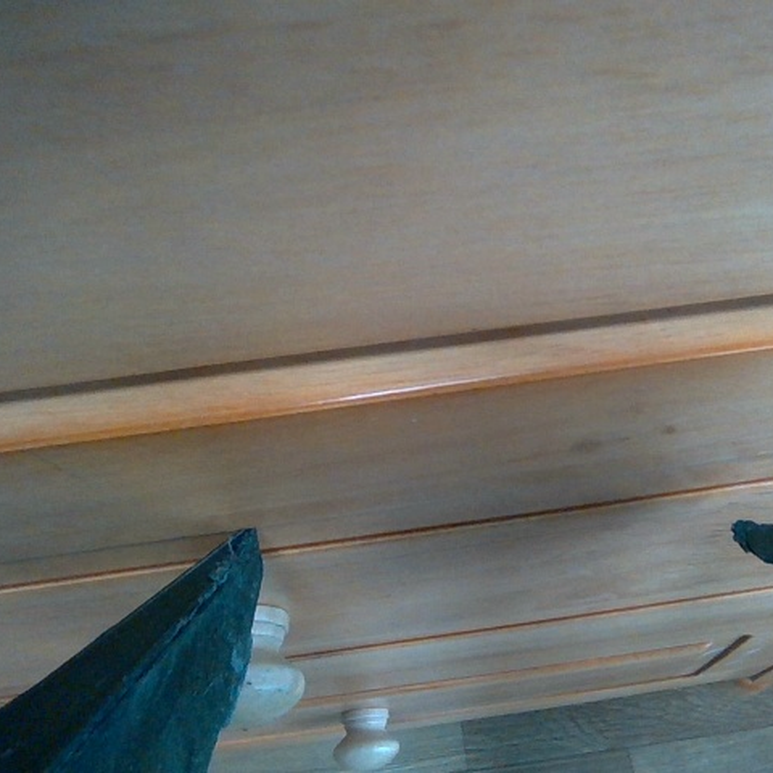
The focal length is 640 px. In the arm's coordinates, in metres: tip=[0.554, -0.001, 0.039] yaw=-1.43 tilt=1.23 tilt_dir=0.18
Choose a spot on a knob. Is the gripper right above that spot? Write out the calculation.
Knob: pixel (271, 678)
Where the gripper would land: (506, 538)
Gap right in the picture ≈ -0.044 m
Gap up in the picture ≈ -0.013 m
Picture right, in the arm's axes = (cos(yaw), sin(yaw)) = (cos(-1.43), sin(-1.43)) = (0.140, -0.990)
Picture up, in the arm's axes = (-sin(yaw), cos(yaw)) = (0.990, 0.140)
Move = gap right · picture right + gap up · picture up = -0.044 · (0.140, -0.990) + (-0.013) · (0.990, 0.140) = (-0.019, 0.042) m
New position = tip + move = (0.554, -0.001) + (-0.019, 0.042) = (0.535, 0.041) m
Distance to move = √((-0.019)² + 0.042²) = 0.046 m
Lined up (within 0.02 m)? 0.046 ≥ 0.02, so no
